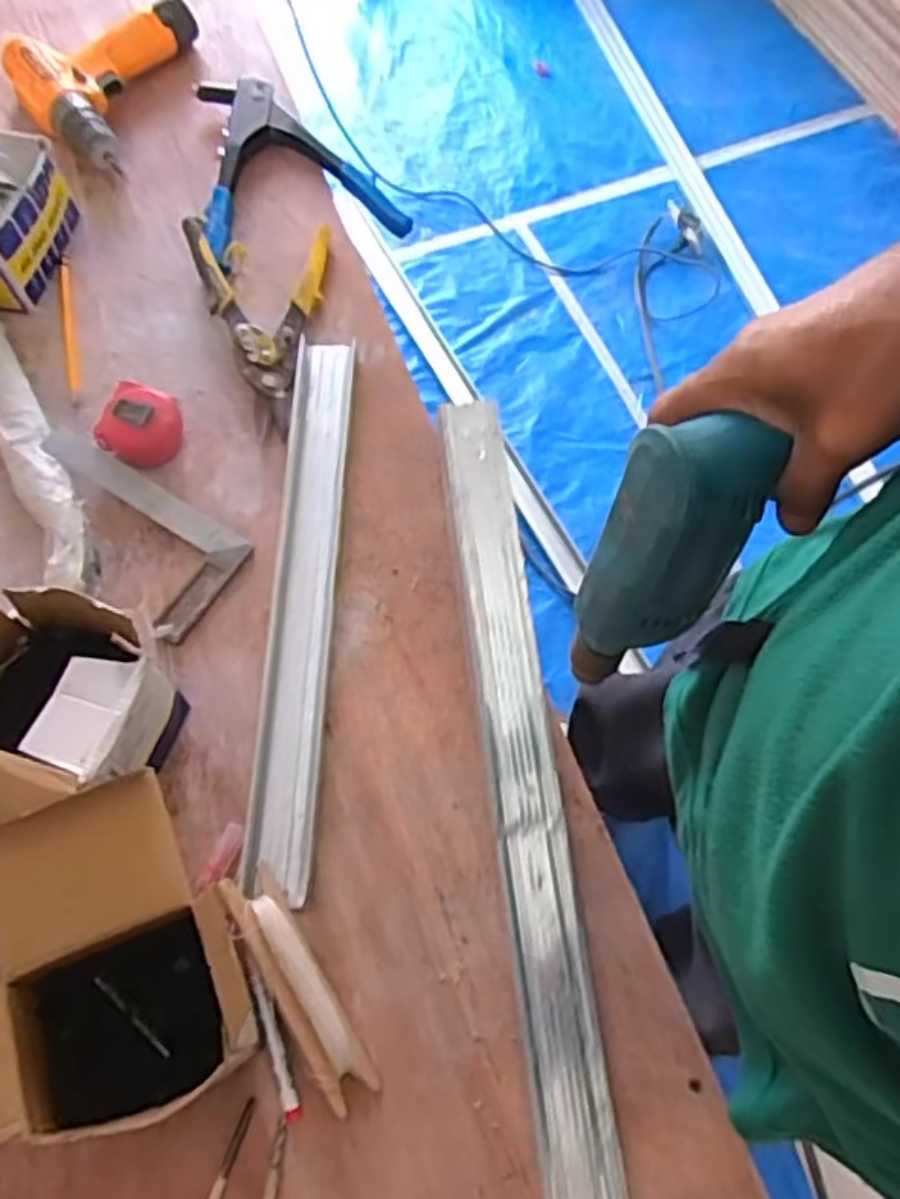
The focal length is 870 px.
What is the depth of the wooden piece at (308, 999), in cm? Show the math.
Edges: (221, 881), (346, 1117)
Actual span across the view ≈ 17.8 cm
Span in pixels = sqrt((346 - 221)^2 + (1117 - 881)^2) = 267 px
Distance = focal length * actual span / span in pixels = 870 * 17.8 / 267 = 58.0 cm
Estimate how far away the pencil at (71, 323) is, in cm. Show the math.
Edges: (63, 260), (77, 405)
Actual span across the view ≈ 13.6 cm
Span in pixels = sqrt((77 - 63)^2 + (405 - 260)^2) = 146 px
Distance = focal length * actual span / span in pixels = 870 * 13.6 / 146 = 81.0 cm
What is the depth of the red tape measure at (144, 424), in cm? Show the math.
Edges: (103, 406), (183, 446)
Actual span across the view ≈ 7.7 cm
Span in pixels = sqrt((183 - 103)^2 + (446 - 406)^2) = 89 px
Distance = focal length * actual span / span in pixels = 870 * 7.7 / 89 = 75.3 cm
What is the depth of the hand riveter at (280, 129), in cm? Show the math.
Edges: (202, 222), (412, 222)
Actual span across the view ≈ 21.3 cm
Span in pixels = 412 - 202 = 210 px
Distance = focal length * actual span / span in pixels = 870 * 21.3 / 210 = 88.2 cm
